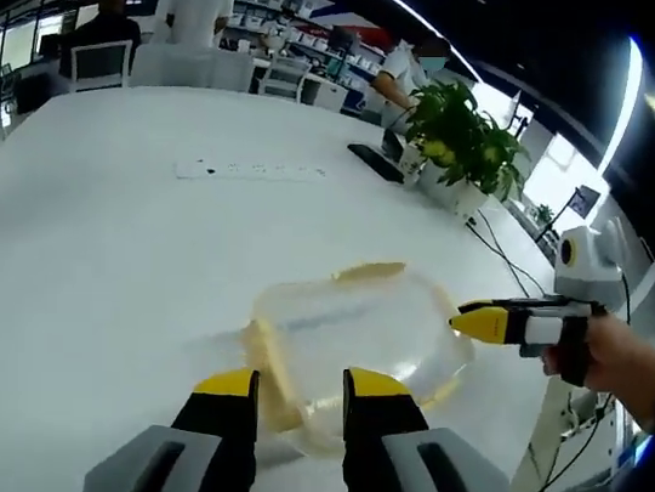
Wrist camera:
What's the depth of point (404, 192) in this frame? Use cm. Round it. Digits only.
59
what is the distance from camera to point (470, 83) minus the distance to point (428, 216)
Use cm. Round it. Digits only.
368
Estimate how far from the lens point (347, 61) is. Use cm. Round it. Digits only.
353
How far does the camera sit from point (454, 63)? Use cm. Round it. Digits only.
439
